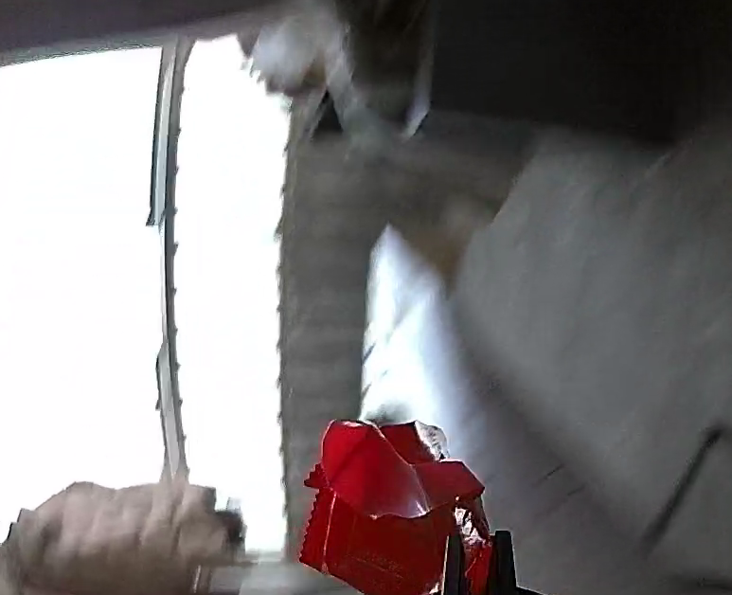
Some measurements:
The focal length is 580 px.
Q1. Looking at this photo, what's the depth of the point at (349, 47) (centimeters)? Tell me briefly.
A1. The point at (349, 47) is at a depth of 88.2cm.

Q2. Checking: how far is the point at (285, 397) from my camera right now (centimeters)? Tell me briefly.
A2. The estimated depth of the point at (285, 397) from the camera is 228.2cm.

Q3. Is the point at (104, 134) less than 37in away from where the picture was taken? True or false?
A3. false

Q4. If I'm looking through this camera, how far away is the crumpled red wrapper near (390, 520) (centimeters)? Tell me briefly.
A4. Measured from the camera, the crumpled red wrapper near (390, 520) is 14.3cm away.

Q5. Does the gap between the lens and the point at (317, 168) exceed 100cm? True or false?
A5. true

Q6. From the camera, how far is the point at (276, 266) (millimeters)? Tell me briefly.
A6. The distance between the lens and the point at (276, 266) is 2174mm.

